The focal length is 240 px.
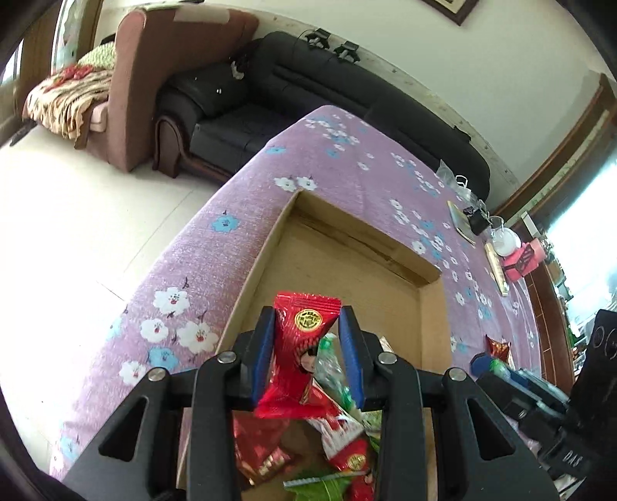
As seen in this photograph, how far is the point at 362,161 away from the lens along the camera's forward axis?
0.41 metres

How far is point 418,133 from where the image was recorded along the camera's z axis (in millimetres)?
1175

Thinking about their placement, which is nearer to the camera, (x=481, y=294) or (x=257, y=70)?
(x=481, y=294)

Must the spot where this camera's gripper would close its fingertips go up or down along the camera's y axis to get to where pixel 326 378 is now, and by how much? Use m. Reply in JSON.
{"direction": "down", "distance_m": 0.051}

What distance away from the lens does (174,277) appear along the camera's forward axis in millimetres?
155

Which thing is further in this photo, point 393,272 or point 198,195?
point 198,195

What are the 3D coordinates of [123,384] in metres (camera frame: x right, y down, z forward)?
(-0.113, 0.081, 0.097)

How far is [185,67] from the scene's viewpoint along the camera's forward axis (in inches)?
30.65

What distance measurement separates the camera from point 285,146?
0.31m

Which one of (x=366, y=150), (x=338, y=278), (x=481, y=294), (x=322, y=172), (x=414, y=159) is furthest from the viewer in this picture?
(x=414, y=159)

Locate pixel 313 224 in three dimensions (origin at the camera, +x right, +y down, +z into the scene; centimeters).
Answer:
(0.7, -3.1, 24.1)

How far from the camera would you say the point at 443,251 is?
0.36 metres

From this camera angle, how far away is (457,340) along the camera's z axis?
0.871 ft

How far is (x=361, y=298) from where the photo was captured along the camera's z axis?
225mm

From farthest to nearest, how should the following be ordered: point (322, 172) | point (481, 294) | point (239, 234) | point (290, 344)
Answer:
point (481, 294)
point (322, 172)
point (239, 234)
point (290, 344)

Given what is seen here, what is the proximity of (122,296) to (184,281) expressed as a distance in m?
0.82

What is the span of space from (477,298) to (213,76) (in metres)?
1.36

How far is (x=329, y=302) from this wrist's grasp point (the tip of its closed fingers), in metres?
0.02

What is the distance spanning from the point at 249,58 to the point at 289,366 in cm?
152.5

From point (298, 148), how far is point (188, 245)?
0.22 meters

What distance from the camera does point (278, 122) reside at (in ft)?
3.56

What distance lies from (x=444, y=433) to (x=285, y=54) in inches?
59.81

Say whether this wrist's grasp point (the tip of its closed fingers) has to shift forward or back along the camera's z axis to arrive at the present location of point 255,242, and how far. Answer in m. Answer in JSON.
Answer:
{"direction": "forward", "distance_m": 0.070}

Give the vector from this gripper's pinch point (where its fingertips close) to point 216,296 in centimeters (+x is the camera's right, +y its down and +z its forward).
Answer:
(-6.4, -0.4, 3.0)

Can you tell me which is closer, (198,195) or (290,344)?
(290,344)

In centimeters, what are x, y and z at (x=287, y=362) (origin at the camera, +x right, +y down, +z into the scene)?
(-0.9, 4.9, 9.9)

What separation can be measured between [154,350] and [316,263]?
158mm
